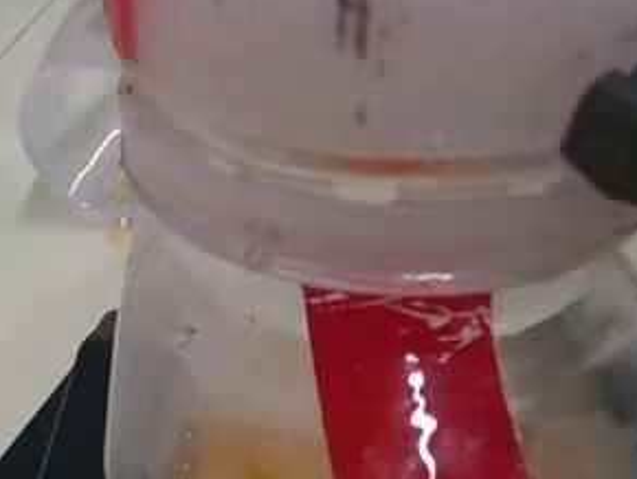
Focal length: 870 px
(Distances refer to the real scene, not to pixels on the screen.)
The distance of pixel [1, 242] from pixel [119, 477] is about 24cm.
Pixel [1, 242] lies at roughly 29cm from the camera.
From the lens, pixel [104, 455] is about 7cm away.
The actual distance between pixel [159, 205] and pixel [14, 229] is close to 24cm.
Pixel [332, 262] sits 6cm from the camera.
